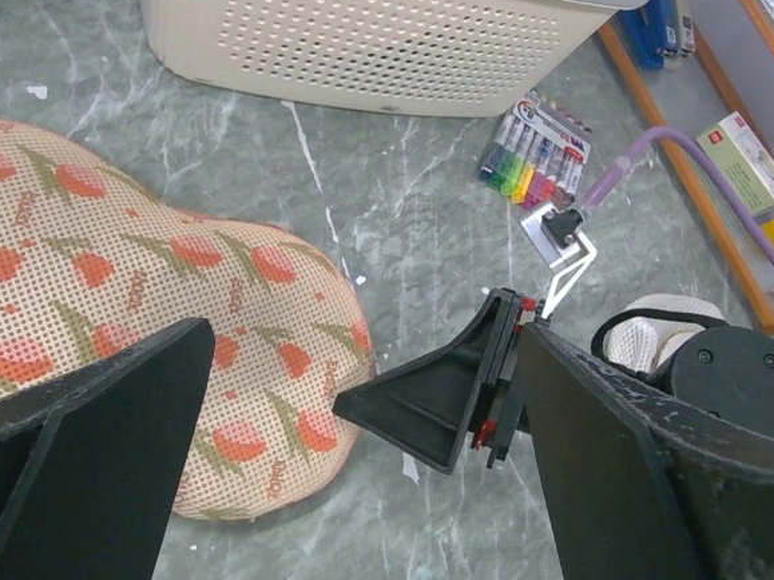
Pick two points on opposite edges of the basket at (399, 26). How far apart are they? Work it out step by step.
Real size ≈ 33.6 cm
Edge pixels: (146, 28), (598, 28)
Apparent size = 598 − 146 = 452 px
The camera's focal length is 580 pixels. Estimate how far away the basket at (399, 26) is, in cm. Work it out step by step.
Distance = focal length × real size / apparent size = 580 × 33.6 / 452 = 43.1 cm
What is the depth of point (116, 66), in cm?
42.2
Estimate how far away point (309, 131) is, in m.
0.47
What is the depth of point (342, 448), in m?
0.35
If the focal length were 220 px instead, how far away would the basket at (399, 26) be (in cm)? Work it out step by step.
Distance = focal length × real size / apparent size = 220 × 33.6 / 452 = 16.4 cm
